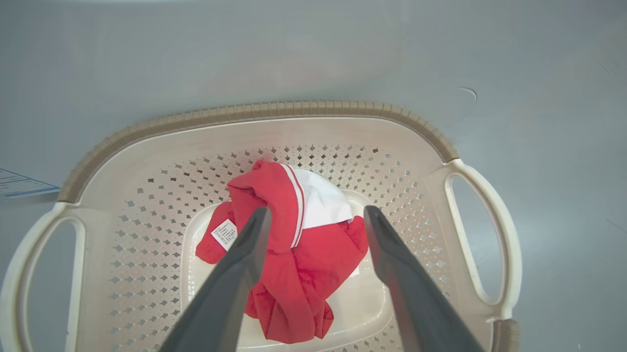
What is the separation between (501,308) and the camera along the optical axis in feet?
0.394

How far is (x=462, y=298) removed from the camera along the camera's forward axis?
14.3 cm

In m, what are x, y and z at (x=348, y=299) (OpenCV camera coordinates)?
(0.031, 0.107, 0.222)

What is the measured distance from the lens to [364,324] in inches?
8.14

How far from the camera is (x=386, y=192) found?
0.202 metres

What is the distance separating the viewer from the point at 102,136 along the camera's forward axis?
17.0 centimetres

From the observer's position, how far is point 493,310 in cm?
12.4

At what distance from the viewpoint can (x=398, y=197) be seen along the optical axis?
19.1cm

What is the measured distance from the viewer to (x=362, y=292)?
0.724 ft

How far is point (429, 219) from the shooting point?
167 mm
